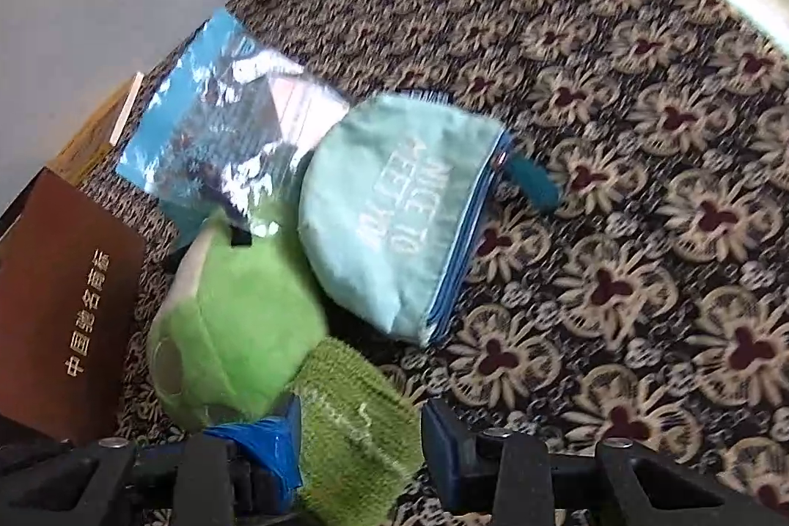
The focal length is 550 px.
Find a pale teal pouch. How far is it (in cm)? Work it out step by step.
Position in the image: (396, 222)
Endpoints: (305, 174), (474, 240)
Apparent size = √((474 − 305)² + (240 − 174)²) = 181 px
Actual size ≈ 7.4 cm
Distance = focal length × actual size / apparent size = 550 × 7.4 / 181 = 22.5 cm
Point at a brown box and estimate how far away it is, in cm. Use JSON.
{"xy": [73, 325], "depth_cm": 33.8}
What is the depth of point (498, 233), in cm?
22.4
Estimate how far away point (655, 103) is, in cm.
20.3
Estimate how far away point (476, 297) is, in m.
0.215
